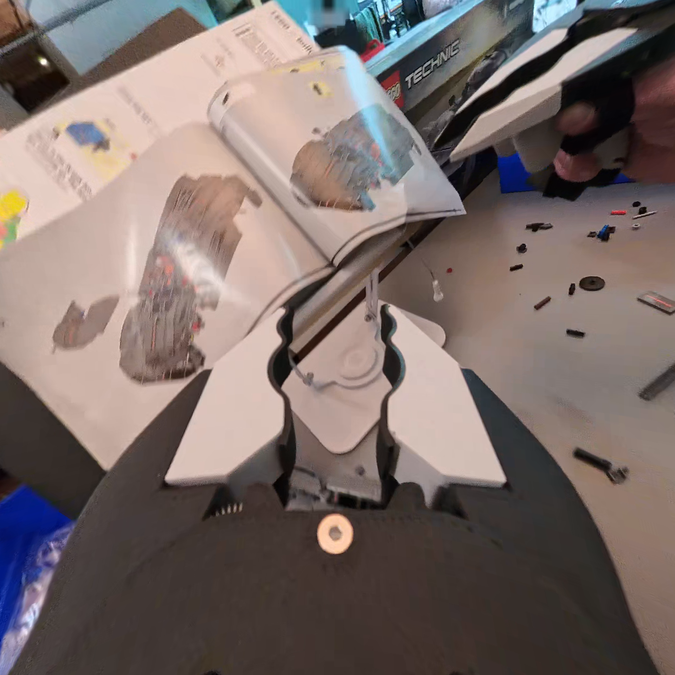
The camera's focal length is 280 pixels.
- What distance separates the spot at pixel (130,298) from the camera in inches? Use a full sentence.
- Seen from the camera, the spot at pixel (130,298) lies at a depth of 9.3 inches.
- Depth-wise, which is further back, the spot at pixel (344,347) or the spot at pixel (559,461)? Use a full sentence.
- Between the spot at pixel (344,347) and the spot at pixel (559,461), the object deeper in the scene is the spot at pixel (344,347).
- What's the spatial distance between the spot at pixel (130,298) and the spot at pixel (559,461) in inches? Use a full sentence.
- Taking depth into account, the spot at pixel (130,298) and the spot at pixel (559,461) are 15.9 inches apart.
